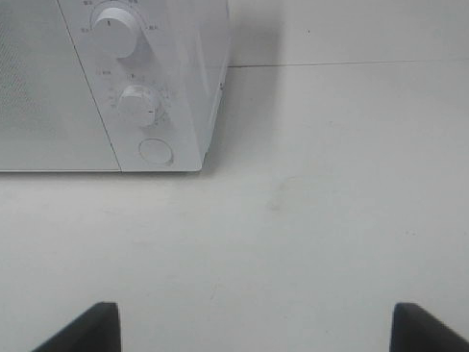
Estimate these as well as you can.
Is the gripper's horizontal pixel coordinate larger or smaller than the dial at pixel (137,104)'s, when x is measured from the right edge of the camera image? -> smaller
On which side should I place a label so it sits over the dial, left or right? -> left
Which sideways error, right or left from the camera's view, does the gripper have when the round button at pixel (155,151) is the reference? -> right
